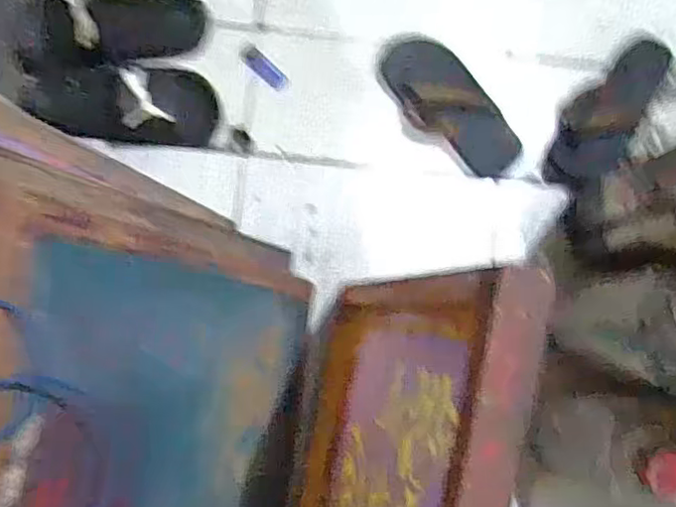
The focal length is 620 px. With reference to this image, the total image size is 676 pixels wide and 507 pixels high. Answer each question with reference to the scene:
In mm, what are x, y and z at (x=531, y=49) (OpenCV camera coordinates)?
(309, -325, 1025)

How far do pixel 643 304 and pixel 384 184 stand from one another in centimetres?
43.6

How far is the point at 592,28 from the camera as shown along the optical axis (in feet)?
3.448

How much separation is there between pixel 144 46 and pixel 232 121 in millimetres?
169

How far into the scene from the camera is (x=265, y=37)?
1021mm

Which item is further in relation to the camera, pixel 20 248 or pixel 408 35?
pixel 408 35

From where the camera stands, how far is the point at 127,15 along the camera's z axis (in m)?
0.958

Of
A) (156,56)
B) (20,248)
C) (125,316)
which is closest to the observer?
(20,248)

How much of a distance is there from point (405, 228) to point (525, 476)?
0.422 meters

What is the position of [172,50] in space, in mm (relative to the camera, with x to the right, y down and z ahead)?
(-256, -311, 981)

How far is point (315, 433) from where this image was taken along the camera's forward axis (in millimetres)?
921

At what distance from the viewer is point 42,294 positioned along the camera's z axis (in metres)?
0.471

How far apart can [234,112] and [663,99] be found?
68.9 cm

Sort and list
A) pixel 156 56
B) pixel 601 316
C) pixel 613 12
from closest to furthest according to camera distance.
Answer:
pixel 601 316 < pixel 156 56 < pixel 613 12

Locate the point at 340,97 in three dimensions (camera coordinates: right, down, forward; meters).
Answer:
(0.004, -0.244, 1.005)

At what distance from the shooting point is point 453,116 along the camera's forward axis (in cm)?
99.2

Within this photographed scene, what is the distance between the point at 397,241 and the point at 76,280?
1.918 feet

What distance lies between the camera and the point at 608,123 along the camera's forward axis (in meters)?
1.024

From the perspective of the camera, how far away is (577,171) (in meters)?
0.998

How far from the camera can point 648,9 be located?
109.8 centimetres

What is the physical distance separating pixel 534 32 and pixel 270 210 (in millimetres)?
512

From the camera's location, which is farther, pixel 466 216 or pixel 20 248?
pixel 466 216
